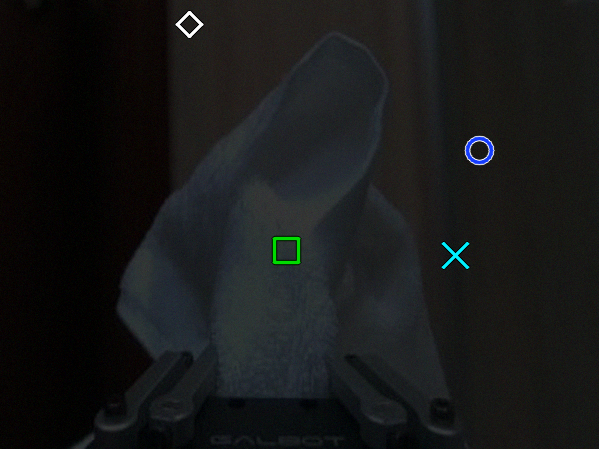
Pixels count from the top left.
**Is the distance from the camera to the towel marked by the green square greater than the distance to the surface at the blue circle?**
No.

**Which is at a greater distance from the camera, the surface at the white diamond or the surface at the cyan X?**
surface at the cyan X

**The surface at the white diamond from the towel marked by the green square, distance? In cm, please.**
42.9

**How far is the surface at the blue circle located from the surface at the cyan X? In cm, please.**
13.0

